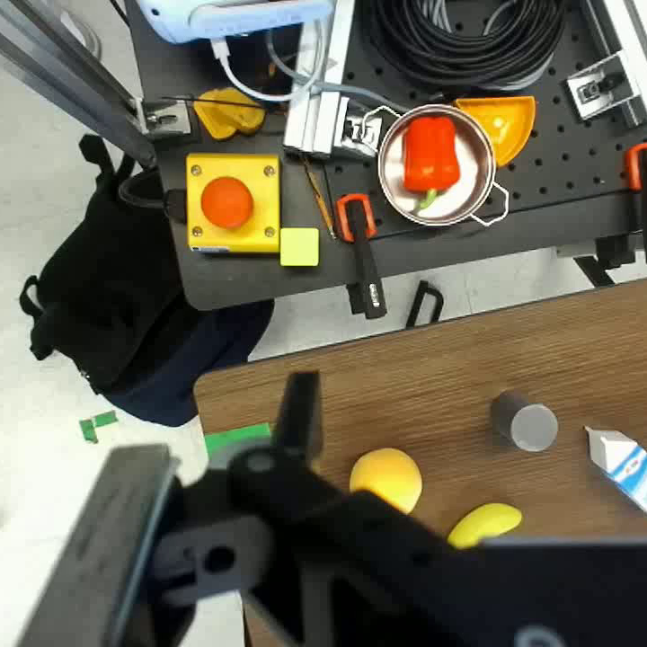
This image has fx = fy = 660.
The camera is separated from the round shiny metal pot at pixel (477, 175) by 58.1 cm.
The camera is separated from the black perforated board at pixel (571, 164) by 61.0 cm.
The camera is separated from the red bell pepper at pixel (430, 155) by 55.4 cm.
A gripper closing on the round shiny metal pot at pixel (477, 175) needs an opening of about 10.1 cm.
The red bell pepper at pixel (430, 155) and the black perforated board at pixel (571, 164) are 14.5 cm apart.
